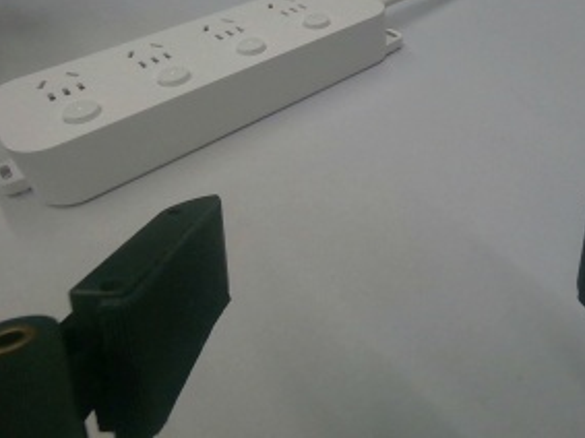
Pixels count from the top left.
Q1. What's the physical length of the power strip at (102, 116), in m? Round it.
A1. 0.19

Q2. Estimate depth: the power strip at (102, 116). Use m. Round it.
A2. 0.19

